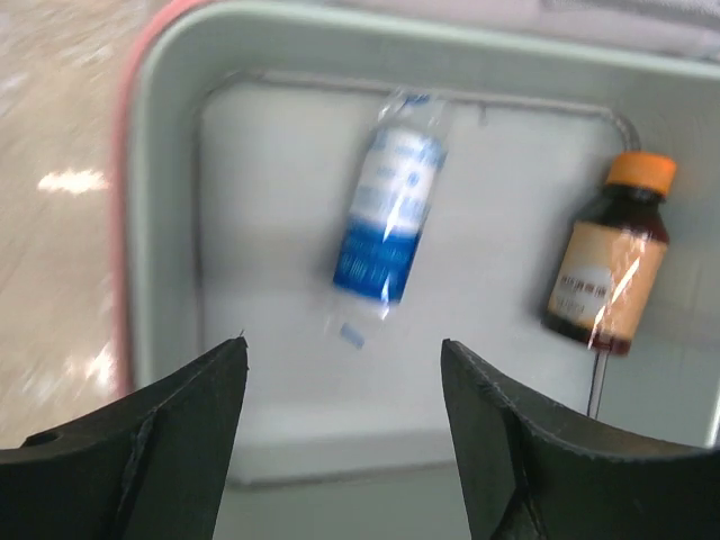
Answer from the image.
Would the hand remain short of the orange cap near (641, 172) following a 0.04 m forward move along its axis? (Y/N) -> Y
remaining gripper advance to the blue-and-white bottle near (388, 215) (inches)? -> 2.5 in
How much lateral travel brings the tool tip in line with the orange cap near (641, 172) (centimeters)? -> Right: 14.4 cm
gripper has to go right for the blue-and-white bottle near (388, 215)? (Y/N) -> Y
